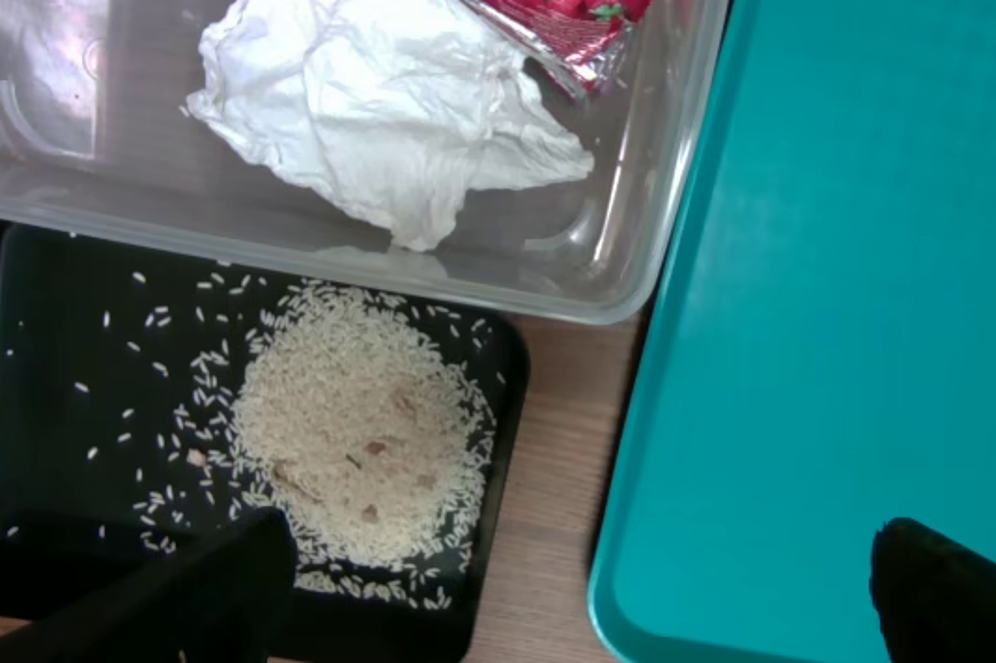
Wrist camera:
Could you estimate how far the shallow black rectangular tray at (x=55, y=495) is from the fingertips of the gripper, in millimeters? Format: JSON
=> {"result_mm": 349}
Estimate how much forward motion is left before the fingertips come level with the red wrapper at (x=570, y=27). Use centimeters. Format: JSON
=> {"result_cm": 21.6}
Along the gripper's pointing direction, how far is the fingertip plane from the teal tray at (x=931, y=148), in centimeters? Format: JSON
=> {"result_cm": 24.5}
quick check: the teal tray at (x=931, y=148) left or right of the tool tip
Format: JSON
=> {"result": "right"}
